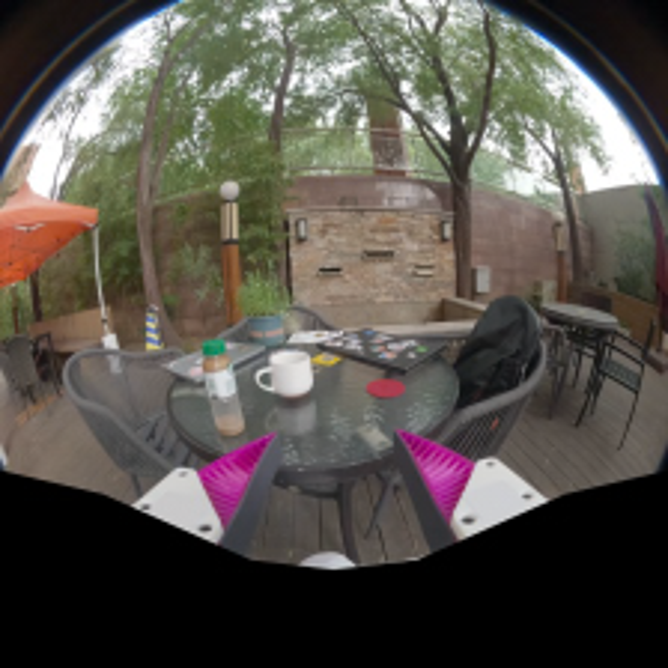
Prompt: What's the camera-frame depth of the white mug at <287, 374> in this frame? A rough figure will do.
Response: Depth: 54cm.

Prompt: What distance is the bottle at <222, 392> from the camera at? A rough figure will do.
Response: 39cm.

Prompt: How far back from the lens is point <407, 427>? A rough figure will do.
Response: Close to 42cm.

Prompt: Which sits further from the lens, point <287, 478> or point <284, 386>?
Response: That's point <284, 386>.

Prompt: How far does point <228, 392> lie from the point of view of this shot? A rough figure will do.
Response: 40cm, roughly.

